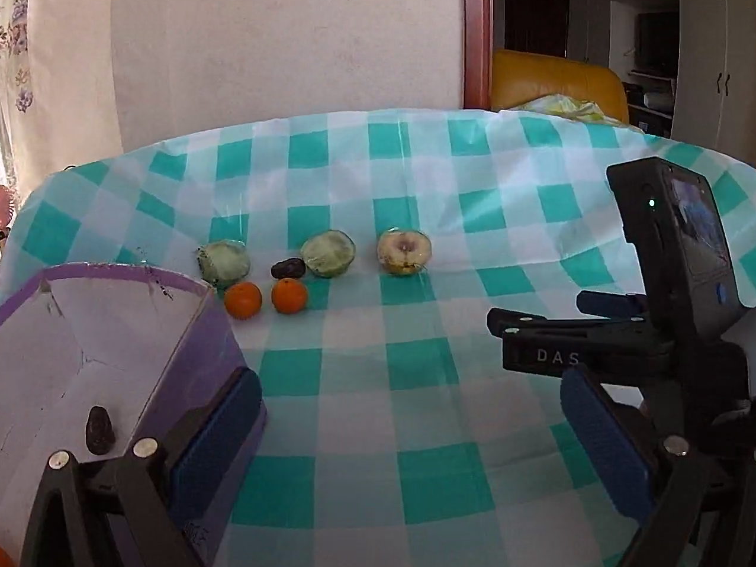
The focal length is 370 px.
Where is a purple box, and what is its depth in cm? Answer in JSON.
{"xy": [200, 346], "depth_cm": 16.7}
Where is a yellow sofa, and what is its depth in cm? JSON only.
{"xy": [556, 83], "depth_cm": 130.2}
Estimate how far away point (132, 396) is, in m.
0.24
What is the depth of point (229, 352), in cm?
19.8
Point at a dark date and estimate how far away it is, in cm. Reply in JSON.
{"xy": [288, 267], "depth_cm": 39.5}
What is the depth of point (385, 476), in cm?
21.3
